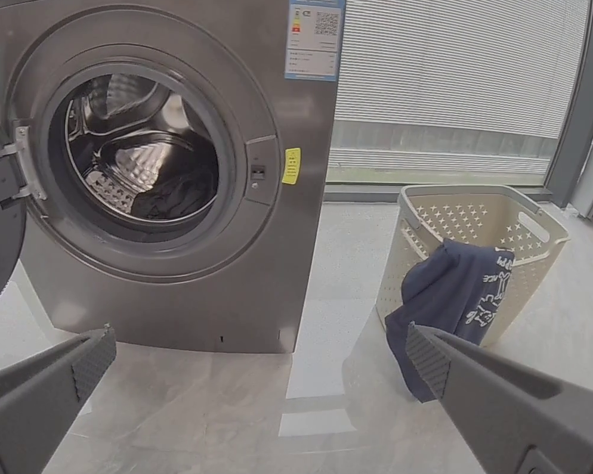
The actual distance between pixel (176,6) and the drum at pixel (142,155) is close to 19 in.
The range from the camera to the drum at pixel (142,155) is 27 in.
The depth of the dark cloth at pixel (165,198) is 23 in.
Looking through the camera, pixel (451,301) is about 20 in away.
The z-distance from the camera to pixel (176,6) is 11 in.
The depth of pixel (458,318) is 20 in.
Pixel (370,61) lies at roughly 41 in from the camera.
